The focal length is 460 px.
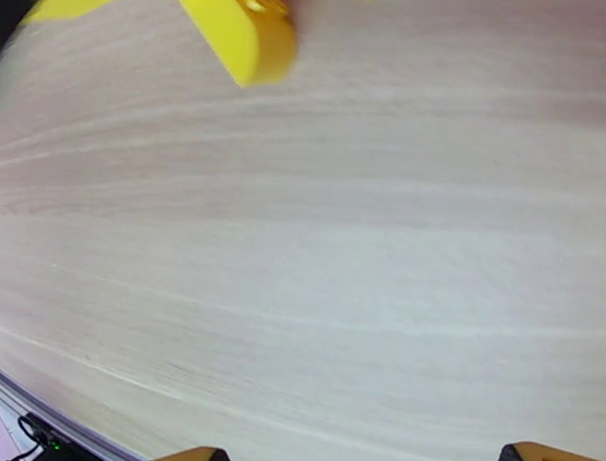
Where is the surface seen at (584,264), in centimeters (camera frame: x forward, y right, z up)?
(15.4, 10.9, -1.3)

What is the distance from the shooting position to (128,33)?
215mm

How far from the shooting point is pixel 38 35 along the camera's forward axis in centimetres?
25.1

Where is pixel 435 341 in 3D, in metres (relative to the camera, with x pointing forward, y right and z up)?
(0.195, 0.058, -0.050)

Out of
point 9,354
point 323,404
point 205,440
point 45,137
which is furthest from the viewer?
point 9,354

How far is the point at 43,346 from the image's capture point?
38.7 centimetres

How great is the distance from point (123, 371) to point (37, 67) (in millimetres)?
232

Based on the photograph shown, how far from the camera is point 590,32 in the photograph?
0.126 meters

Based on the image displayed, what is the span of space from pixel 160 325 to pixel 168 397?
6.6cm

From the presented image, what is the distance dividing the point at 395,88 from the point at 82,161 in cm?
20.0

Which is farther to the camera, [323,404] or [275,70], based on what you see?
[323,404]

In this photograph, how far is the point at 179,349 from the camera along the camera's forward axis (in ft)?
0.907

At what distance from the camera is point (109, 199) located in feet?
0.853

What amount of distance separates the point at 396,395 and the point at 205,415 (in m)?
0.145

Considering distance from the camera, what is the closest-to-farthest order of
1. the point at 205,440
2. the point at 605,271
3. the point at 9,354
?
the point at 605,271
the point at 205,440
the point at 9,354

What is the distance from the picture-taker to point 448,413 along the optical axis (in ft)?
0.671

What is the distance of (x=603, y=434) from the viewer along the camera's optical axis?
17.0cm

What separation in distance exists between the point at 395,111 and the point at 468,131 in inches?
1.14

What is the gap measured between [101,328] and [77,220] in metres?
0.085

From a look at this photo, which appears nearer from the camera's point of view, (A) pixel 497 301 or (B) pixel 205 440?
(A) pixel 497 301

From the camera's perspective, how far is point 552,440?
0.602 feet

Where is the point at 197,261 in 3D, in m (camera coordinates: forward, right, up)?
(0.241, -0.056, -0.016)

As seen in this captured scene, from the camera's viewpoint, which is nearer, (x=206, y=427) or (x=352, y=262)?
(x=352, y=262)
